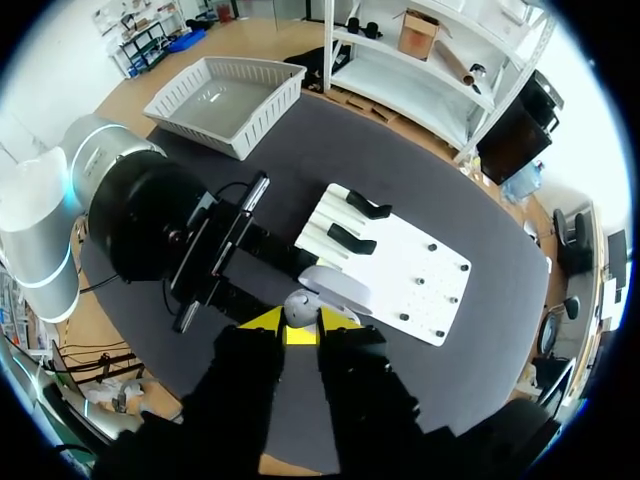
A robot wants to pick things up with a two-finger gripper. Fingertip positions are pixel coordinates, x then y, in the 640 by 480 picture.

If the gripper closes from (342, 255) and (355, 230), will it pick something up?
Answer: Yes

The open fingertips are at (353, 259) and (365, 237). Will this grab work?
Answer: Yes

